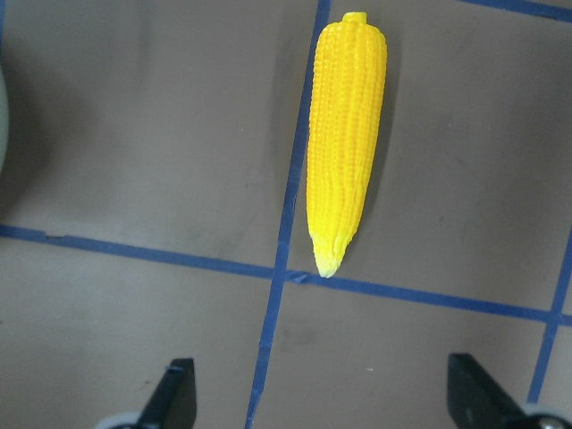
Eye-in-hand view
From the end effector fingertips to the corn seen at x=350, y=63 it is 19.9 centimeters.
